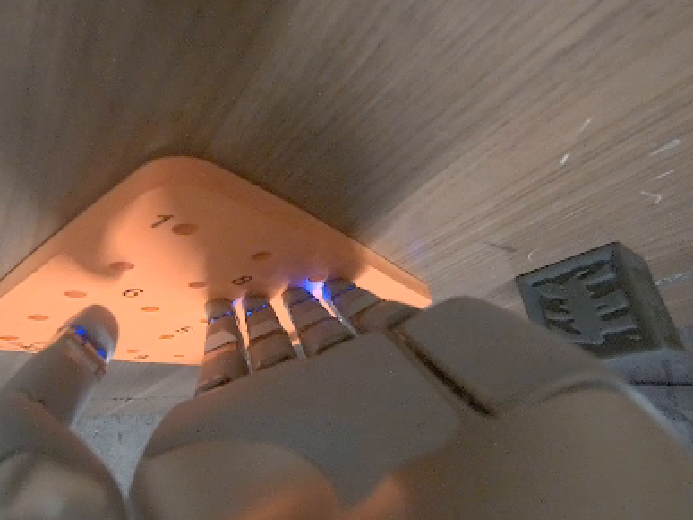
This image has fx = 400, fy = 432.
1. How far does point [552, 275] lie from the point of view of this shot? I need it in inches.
6in
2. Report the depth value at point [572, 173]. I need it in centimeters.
11cm
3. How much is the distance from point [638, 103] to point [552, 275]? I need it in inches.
3in
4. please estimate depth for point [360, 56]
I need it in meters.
0.07m
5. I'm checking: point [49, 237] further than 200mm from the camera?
No
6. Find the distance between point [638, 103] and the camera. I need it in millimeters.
95mm
